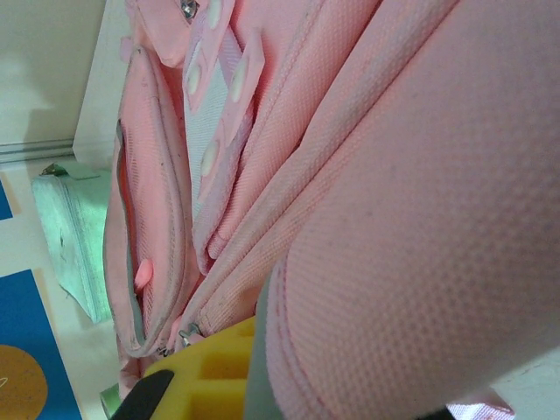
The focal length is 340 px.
Operator: Which object has the greater depth, the surface at (22, 352) or the surface at (48, 192)?
Robot: surface at (22, 352)
Operator: Can you tell how far the surface at (74, 84) is from the camera? I need it in mm. Number only.
Robot: 600
Operator: Compute the norm of the vector from the surface at (22, 352) to the surface at (100, 282). I need it in mm. Number only.
Robot: 275
Operator: please estimate depth for the surface at (81, 312)
I need it in mm. Number only.
Robot: 681
Operator: From where this photo was taken, how far away is the surface at (34, 301)? I need it in mm. Number only.
Robot: 644
Operator: How far is the surface at (81, 312) to the surface at (56, 208)? I need it in mm. Number only.
Robot: 263
